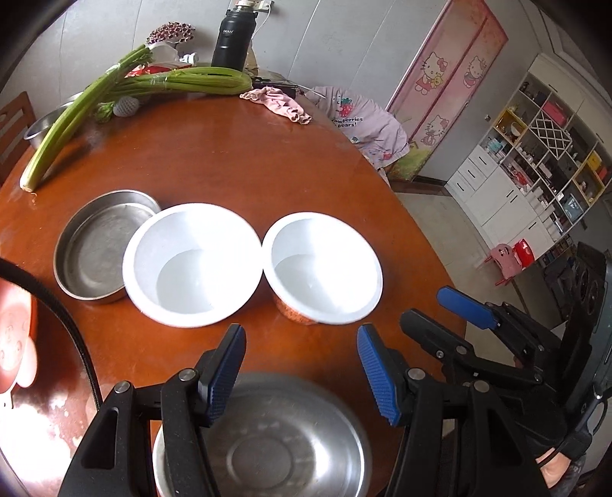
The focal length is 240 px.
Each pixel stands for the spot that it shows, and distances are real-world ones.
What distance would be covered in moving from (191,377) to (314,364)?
0.140 m

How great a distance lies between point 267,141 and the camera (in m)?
0.371

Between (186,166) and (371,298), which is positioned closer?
(371,298)

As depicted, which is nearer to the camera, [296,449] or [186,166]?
[296,449]

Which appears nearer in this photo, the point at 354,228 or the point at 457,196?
the point at 354,228

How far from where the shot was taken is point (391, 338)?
0.231 metres

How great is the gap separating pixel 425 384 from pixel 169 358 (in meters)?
0.178

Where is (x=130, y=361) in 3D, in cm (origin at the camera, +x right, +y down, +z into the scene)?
(-14.1, 7.7, 14.2)

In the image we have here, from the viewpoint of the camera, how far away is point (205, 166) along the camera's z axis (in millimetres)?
288

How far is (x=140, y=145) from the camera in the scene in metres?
0.277

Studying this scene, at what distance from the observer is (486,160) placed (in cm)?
190.4

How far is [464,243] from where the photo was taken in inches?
78.52

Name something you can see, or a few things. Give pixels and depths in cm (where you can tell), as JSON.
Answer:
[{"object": "bench", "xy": [229, 161], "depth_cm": 30.9}, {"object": "steel plate", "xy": [99, 244]}]

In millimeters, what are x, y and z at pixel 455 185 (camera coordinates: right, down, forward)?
(1919, -1029, 2384)

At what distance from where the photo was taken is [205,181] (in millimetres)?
273

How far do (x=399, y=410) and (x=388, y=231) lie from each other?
0.986 feet

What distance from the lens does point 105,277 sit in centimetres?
16.6

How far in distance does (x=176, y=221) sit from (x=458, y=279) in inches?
79.66
